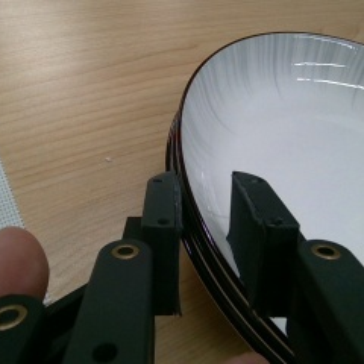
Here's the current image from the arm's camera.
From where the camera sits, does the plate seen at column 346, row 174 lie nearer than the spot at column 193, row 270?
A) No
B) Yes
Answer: A)
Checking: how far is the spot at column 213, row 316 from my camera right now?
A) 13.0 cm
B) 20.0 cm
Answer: A)
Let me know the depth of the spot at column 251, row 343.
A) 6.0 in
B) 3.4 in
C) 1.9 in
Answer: B)
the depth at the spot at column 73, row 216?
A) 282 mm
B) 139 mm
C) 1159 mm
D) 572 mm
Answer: B)
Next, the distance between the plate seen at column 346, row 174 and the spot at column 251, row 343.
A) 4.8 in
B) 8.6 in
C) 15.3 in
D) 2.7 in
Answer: A)
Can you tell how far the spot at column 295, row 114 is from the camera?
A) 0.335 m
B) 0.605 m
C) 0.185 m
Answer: C)
